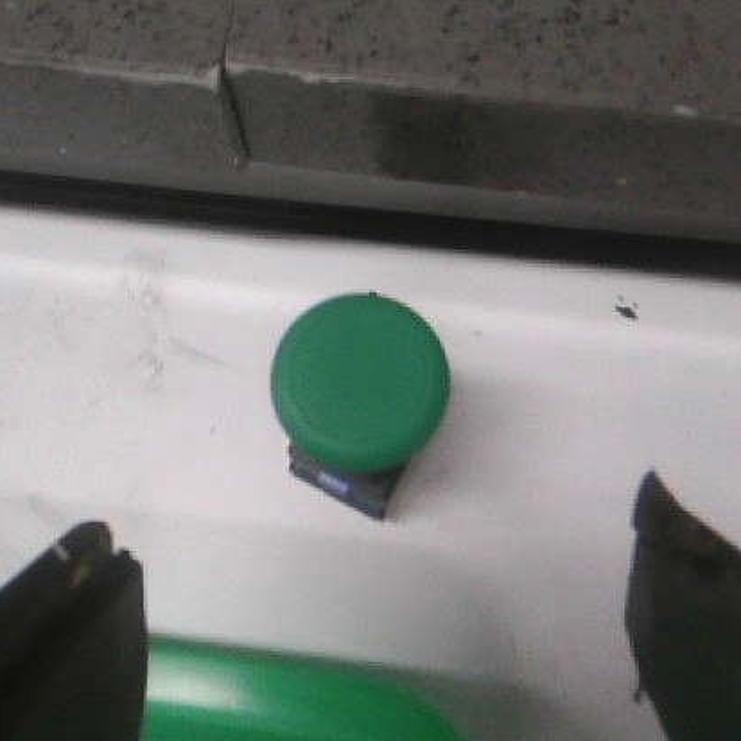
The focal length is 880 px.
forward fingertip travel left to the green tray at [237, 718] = 2.4 in
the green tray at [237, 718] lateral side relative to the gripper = left
